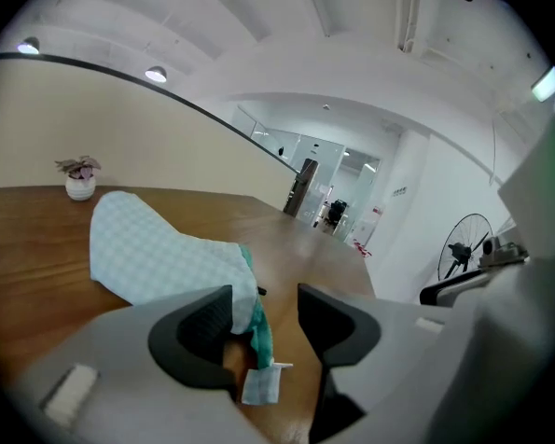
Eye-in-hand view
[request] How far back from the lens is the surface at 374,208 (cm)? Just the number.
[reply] 229.8
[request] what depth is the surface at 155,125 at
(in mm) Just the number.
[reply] 238
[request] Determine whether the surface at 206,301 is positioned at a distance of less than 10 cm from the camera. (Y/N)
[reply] Y
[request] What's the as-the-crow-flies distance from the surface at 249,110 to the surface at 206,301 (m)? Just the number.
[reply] 4.350
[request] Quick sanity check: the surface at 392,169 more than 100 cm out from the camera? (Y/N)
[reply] Y
